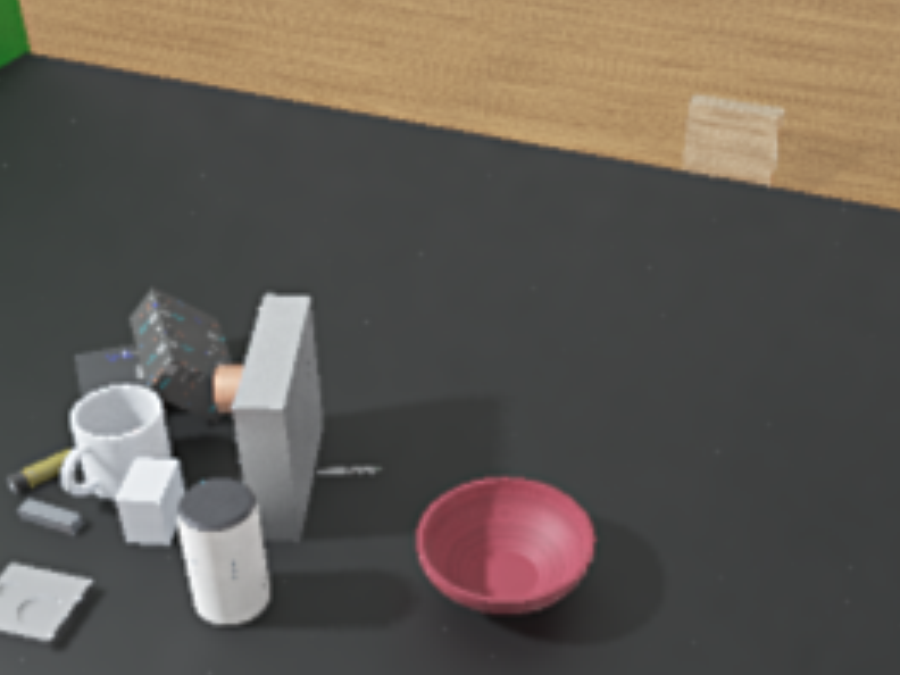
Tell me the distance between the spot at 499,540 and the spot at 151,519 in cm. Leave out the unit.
32.7
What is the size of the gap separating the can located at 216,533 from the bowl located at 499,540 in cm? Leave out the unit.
13.5
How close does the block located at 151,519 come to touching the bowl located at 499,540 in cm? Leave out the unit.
24.3
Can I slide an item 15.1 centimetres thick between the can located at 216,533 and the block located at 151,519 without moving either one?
No
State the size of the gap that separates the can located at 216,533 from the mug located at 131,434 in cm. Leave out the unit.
14.8
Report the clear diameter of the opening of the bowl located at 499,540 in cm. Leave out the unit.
15.1
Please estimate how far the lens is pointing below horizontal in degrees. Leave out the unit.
35
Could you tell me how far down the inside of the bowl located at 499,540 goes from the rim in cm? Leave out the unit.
5.0
